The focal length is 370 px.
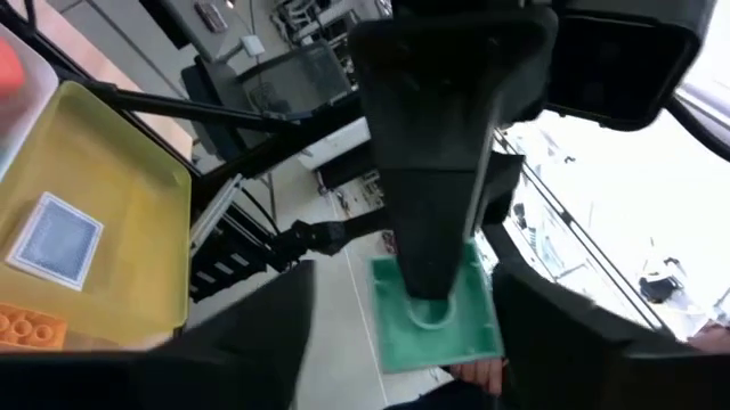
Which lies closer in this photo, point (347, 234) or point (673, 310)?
point (347, 234)

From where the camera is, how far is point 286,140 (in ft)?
1.932

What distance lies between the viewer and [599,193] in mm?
3499

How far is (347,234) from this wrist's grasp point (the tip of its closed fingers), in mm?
687

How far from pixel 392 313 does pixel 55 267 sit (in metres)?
0.386

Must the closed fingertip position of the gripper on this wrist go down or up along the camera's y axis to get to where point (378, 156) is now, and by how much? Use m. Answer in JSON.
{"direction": "up", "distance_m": 0.034}

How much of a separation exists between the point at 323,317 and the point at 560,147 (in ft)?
9.328

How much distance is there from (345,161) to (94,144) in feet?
13.615

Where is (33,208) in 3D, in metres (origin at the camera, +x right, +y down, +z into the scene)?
(-0.320, 0.000, 0.349)

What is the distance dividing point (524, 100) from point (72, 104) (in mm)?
512

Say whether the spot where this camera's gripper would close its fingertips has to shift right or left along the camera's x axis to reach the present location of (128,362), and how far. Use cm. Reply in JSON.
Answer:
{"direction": "left", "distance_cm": 3.4}

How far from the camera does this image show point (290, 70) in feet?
6.873

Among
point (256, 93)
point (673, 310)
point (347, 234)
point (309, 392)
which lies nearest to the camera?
point (347, 234)

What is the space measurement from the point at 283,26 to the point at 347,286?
2.996 metres

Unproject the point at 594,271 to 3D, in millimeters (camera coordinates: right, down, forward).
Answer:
(2108, 588, 3412)

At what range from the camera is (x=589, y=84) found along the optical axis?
14.2 centimetres

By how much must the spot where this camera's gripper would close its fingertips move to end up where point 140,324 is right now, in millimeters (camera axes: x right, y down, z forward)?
(-236, 96, 254)

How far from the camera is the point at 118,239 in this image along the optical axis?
1.465 ft

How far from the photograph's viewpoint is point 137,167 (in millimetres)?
518

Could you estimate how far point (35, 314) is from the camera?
0.306 meters

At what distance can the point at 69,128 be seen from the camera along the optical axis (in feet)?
1.438

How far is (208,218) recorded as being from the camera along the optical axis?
1.918 feet

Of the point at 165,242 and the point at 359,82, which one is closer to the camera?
the point at 359,82

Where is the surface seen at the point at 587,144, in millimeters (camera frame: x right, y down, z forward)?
(2112, -620, 3527)

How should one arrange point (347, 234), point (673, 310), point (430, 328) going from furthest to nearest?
1. point (673, 310)
2. point (347, 234)
3. point (430, 328)

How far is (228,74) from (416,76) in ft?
6.908
